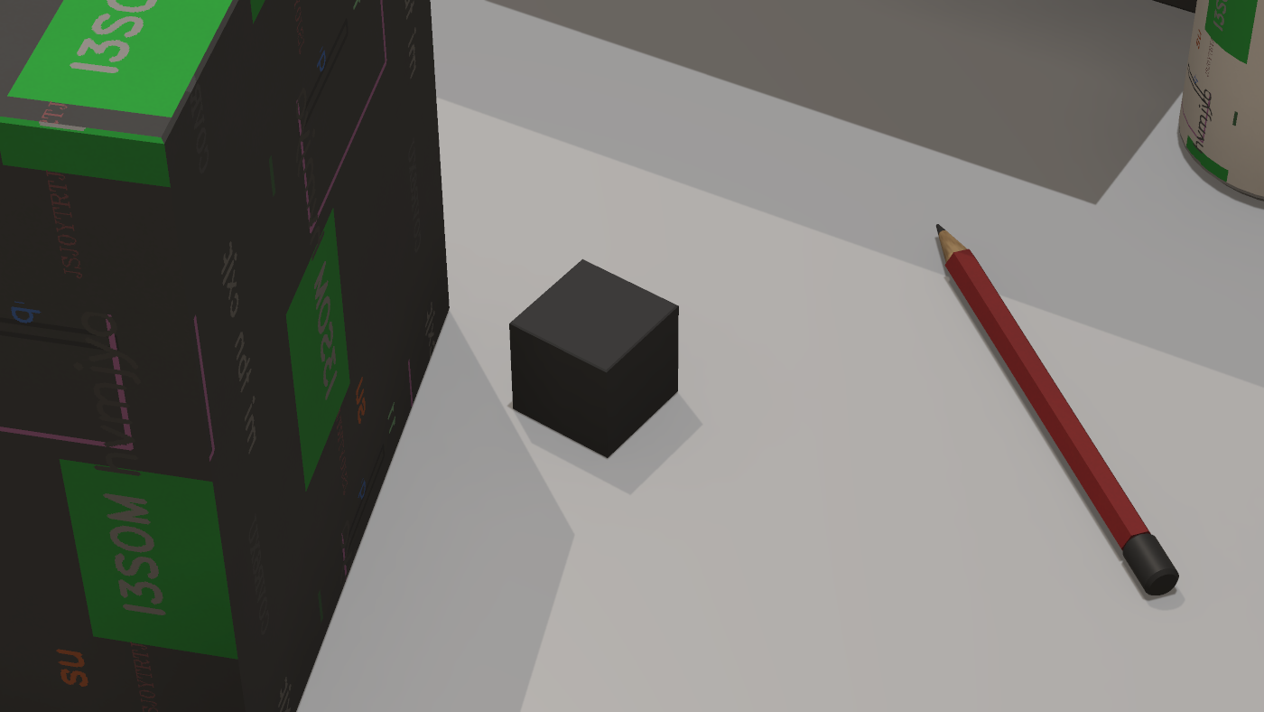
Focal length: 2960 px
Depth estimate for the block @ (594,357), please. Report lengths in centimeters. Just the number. 75.5
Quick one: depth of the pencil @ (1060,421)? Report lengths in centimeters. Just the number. 77.0
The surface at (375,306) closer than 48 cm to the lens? no
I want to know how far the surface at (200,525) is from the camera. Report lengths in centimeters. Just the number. 62.5
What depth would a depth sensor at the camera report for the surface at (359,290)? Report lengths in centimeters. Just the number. 71.4
